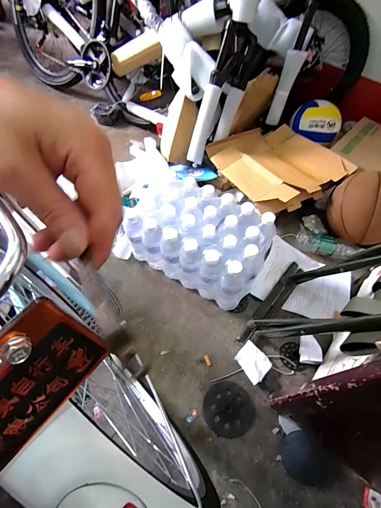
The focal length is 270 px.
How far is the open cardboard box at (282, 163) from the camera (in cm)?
98.2
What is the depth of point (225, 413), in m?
0.668
